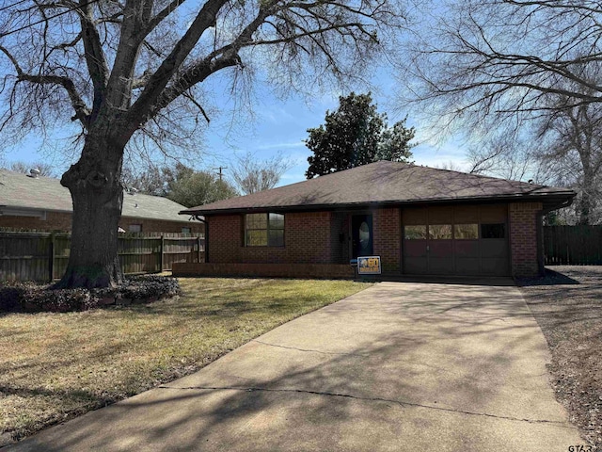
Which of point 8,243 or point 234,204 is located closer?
point 8,243

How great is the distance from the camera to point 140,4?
9172 millimetres

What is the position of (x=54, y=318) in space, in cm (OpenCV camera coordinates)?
(-455, 171, 744)

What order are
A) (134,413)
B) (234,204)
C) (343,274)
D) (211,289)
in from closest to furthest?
(134,413)
(211,289)
(343,274)
(234,204)

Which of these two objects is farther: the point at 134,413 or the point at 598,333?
the point at 598,333

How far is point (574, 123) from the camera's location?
17.9 m

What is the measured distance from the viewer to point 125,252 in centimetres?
1625

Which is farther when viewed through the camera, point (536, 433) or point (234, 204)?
point (234, 204)

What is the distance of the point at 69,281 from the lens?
898 centimetres

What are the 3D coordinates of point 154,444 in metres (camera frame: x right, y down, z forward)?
(-1.06, 1.58, 2.92)

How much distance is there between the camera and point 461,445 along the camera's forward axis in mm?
2768

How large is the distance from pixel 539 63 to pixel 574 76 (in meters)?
1.33

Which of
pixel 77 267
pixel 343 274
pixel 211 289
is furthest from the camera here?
pixel 343 274

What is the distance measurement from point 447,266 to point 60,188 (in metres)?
19.4

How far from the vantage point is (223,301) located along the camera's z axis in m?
8.91

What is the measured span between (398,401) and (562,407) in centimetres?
132

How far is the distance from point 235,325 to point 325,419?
3.43 m

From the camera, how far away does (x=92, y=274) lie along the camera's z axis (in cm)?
902

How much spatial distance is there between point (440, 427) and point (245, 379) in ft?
6.44

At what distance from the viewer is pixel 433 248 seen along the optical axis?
1362cm

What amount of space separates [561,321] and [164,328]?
6219 mm

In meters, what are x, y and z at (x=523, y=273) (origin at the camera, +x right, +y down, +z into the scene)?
(6.79, 1.45, 12.33)

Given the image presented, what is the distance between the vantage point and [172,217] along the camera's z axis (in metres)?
25.1
